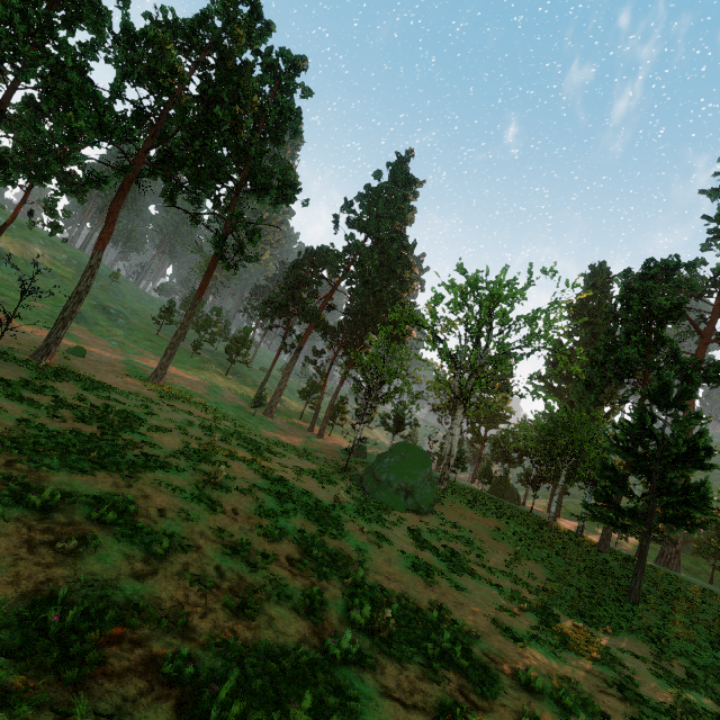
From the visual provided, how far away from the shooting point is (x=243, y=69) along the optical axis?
104 feet

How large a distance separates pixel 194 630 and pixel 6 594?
3096 mm

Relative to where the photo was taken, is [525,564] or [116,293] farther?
[116,293]

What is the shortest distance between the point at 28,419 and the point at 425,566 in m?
17.6

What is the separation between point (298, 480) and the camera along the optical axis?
21438 mm

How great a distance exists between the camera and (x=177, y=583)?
26.5ft

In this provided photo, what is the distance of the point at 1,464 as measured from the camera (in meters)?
9.86

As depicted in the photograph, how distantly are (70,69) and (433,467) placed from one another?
7439cm

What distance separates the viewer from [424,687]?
8.25 m

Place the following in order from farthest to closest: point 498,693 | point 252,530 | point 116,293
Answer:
1. point 116,293
2. point 252,530
3. point 498,693

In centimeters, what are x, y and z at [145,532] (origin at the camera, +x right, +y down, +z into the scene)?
(-561, 452, 942)

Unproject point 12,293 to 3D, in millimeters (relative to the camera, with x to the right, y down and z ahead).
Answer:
(-39316, -7583, 40781)

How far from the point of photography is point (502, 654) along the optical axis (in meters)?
11.4

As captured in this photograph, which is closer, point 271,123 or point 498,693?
point 498,693

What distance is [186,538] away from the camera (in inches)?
398

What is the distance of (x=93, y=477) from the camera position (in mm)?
11297

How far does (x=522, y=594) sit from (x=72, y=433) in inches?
862

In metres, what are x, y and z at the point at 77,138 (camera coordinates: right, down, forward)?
(-18.60, -14.54, 23.67)

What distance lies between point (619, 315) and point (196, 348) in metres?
53.5

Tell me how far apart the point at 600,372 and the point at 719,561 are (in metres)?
36.1

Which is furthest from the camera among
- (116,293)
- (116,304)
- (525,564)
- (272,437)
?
(116,293)

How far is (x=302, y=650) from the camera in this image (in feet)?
25.3

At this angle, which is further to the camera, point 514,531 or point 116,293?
point 116,293
